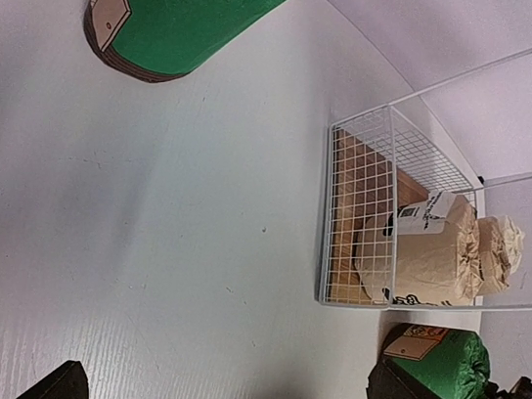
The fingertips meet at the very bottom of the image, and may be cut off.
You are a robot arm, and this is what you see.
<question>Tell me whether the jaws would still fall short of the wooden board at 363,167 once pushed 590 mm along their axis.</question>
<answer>No</answer>
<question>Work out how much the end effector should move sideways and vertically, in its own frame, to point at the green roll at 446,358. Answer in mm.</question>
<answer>right by 250, then down by 193</answer>
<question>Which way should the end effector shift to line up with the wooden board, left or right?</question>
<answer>right</answer>
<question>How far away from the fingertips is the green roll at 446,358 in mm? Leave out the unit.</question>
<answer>346</answer>
